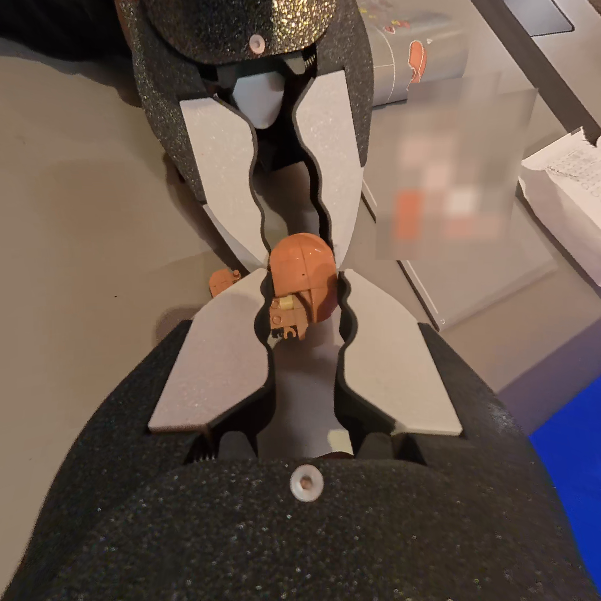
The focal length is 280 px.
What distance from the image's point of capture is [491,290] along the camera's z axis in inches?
7.98

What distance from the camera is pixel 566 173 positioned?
22.2 centimetres

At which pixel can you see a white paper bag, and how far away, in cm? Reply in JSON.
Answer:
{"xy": [582, 212], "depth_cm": 20.0}

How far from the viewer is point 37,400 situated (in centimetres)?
14.6

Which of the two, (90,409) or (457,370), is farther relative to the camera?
(90,409)

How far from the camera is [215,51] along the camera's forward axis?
10.3cm

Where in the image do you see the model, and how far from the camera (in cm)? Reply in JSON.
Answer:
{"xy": [301, 270], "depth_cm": 13.3}

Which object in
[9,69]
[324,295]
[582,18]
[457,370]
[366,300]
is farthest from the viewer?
[582,18]

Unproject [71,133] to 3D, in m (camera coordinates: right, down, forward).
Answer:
(-0.153, -0.113, 0.186)

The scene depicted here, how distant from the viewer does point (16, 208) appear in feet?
0.55

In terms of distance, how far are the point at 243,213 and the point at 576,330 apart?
0.26 metres

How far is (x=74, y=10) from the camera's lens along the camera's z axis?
0.538ft

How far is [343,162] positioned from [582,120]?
0.33 meters

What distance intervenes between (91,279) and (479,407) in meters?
0.20

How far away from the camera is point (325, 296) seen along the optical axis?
13.5 cm

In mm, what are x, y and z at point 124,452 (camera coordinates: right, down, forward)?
(-36, 31, 59)

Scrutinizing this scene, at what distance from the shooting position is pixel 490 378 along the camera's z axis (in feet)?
0.61

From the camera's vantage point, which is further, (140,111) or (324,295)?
(140,111)

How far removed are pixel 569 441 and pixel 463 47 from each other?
0.29 meters
